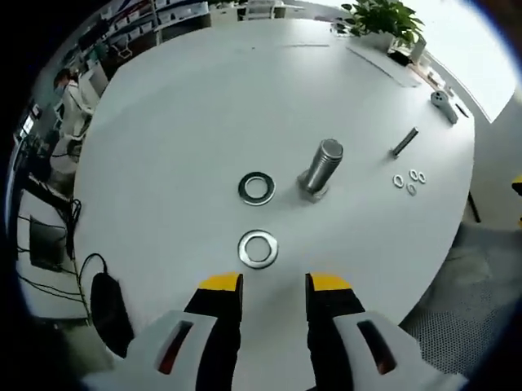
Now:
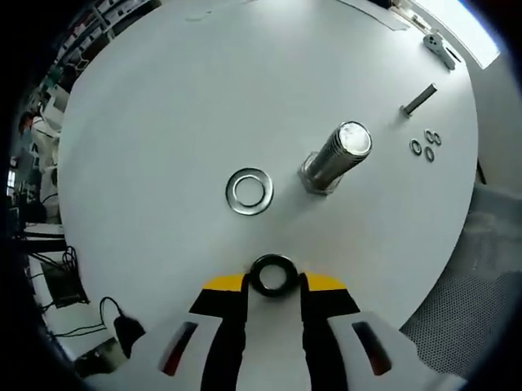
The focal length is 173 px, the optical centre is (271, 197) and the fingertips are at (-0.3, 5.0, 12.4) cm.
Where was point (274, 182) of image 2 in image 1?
[277, 185]
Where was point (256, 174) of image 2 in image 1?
[264, 177]
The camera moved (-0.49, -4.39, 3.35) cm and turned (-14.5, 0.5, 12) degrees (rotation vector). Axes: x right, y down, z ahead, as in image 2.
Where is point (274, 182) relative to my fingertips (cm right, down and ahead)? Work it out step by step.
Match in image 1: (277, 185)
Lens distortion: small
Without the rotation = (277, 185) rotated by (14.5, -0.5, -12) degrees = (268, 139)
Disparity in y = 139 - 182 = -43 px
Pixels from centre = 139 - 197 = -58 px
Depth = (focal length × move down - pixels from centre × move ahead) / disparity = (173 × (-4.39) - (-58) × 3.35) / (-43) = (-759.47 - (-194.3)) / (-43) = -565.17 / (-43) = 13.1 cm
Right of the camera = (x - centre x) × depth / focal length = (274 - 271) × 13.1 / 173 = 0.2 cm
Down from the camera = (y - centre y) × depth / focal length = (182 - 197) × 13.1 / 173 = -1.1 cm
From the fingertips = (right, down, depth) - fingertips = (0.2, -1.1, 13.1) - (-0.3, 5.0, 12.4) = (0.5, -6.1, 0.7) cm
Between the fingers? no
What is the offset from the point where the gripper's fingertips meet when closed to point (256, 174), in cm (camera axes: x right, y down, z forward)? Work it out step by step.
Match in image 1: (264, 177)
Lens distortion: small
Without the rotation = (264, 177) rotated by (14.5, -0.5, -12) degrees = (253, 133)
Disparity in y = 133 - 174 = -41 px
Pixels from centre = 133 - 197 = -64 px
Depth = (focal length × move down - pixels from centre × move ahead) / disparity = (173 × (-4.39) - (-64) × 3.35) / (-41) = (-759.47 - (-214.4)) / (-41) = -545.07 / (-41) = 13.3 cm
Right of the camera = (x - centre x) × depth / focal length = (256 - 271) × 13.3 / 173 = -1.2 cm
Down from the camera = (y - centre y) × depth / focal length = (174 - 197) × 13.3 / 173 = -1.8 cm
From the fingertips = (right, down, depth) - fingertips = (-1.2, -1.8, 13.3) - (-0.3, 5.0, 12.4) = (-0.9, -6.8, 0.9) cm
Between the fingers? no
